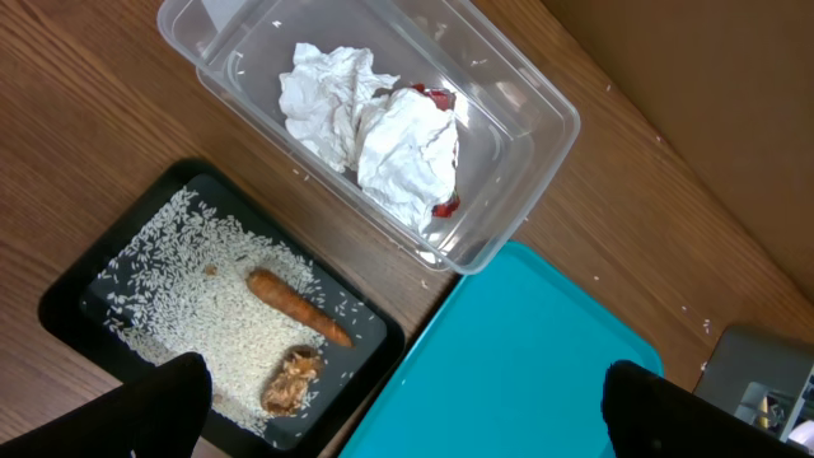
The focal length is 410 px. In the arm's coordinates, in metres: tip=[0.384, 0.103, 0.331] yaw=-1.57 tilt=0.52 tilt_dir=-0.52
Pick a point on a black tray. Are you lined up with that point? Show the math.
Black tray: at (71, 304)
Spot straight below the gripper: (317, 261)
Offset right in the picture ≈ -0.213 m
Offset up in the picture ≈ -0.037 m
Picture right, in the arm's axes = (cos(yaw), sin(yaw)) = (cos(-1.57), sin(-1.57)) = (0.001, -1.000)
Picture up, in the arm's axes = (-sin(yaw), cos(yaw)) = (1.000, 0.001)
Move = offset right × picture right + offset up × picture up = -0.213 × (0.001, -1.000) + (-0.037) × (1.000, 0.001) = (-0.037, 0.213) m
Target = tip + move = (0.384, 0.103) + (-0.037, 0.213) = (0.347, 0.316) m
Distance to move = √((-0.037)² + 0.213²) = 0.216 m
Lined up (within 0.02 m)? 0.216 ≥ 0.02, so no
